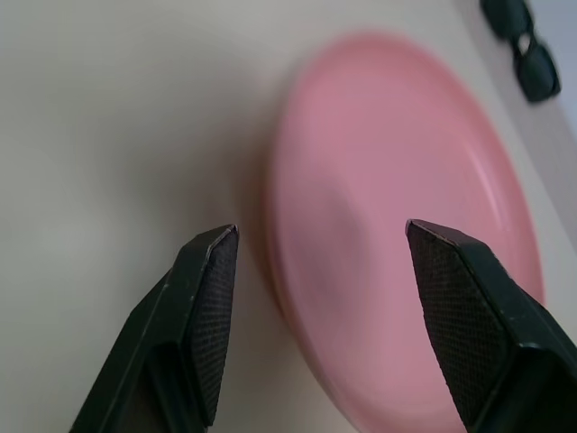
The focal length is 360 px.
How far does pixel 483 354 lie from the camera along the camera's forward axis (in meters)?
0.064

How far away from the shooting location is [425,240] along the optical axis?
9.1cm

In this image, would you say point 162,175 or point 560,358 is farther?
point 162,175

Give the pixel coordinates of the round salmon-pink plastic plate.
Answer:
(406, 244)

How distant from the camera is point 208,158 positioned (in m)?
0.129

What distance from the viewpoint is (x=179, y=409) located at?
64 millimetres

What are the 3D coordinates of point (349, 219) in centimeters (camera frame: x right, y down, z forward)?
(2.8, 0.2, 15.4)

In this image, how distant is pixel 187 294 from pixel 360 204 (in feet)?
0.366

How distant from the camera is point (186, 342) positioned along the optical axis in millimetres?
61

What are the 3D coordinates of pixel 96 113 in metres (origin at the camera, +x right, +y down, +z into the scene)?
(-0.060, -0.033, 0.113)

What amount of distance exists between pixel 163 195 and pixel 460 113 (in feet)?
0.684

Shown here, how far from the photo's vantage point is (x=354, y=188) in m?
0.164

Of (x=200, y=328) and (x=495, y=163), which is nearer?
(x=200, y=328)

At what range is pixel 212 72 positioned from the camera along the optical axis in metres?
0.142

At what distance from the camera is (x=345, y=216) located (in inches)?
6.04

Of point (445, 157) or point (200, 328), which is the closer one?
point (200, 328)

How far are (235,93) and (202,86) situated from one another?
0.014 metres

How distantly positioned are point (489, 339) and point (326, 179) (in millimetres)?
101
